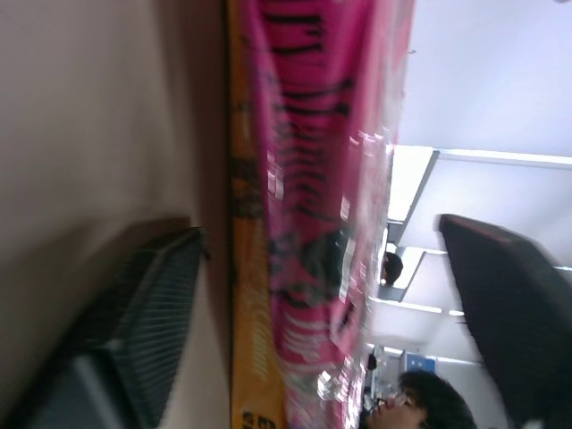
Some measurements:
<question>What is the distance between the camera and pixel (165, 405) in m? Number only.</question>
<answer>0.073</answer>
<question>How far off is pixel (557, 295) from whoever took this picture in m? Number only.</question>
<answer>0.060</answer>
<question>Give me the depth of pixel (94, 137). Use m. Number only.</question>
<answer>0.062</answer>
<question>From the camera, how far is pixel (291, 128) in m? Number only.</question>
<answer>0.067</answer>
